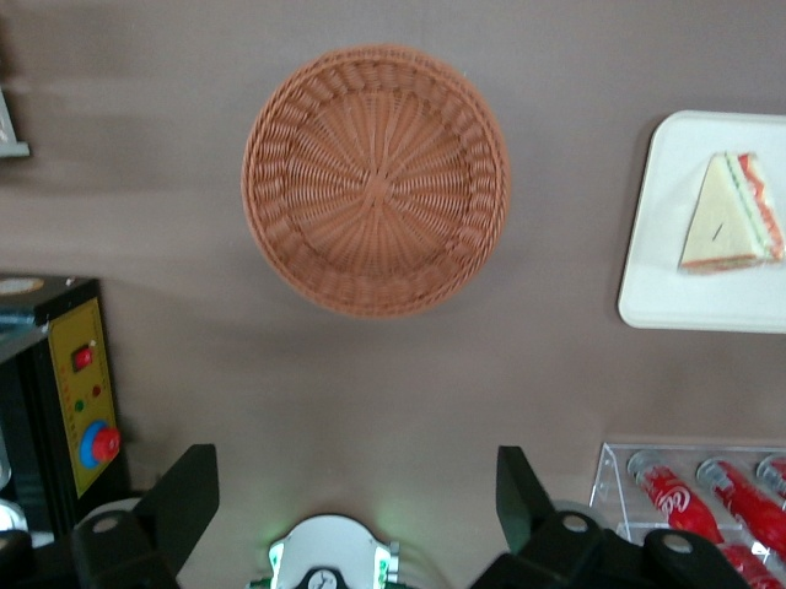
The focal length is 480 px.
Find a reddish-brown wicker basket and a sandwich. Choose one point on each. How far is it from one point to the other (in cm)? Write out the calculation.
Reddish-brown wicker basket: pixel (377, 179), depth ≈ 55.6 cm
Sandwich: pixel (732, 214), depth ≈ 52.4 cm
Offset across the image ≈ 39.7 cm
Depth offset = 55.6 - 52.4 = 3.2 cm
Distance = sqrt(offset across the image^2 + depth offset^2) = sqrt(39.7^2 + 3.2^2) = 39.8 cm
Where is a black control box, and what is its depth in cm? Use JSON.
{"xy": [74, 393], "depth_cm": 55.2}
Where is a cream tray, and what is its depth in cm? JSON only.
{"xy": [671, 284], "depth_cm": 61.4}
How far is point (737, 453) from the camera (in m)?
0.700
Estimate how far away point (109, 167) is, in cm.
56.0
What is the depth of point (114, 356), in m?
0.637
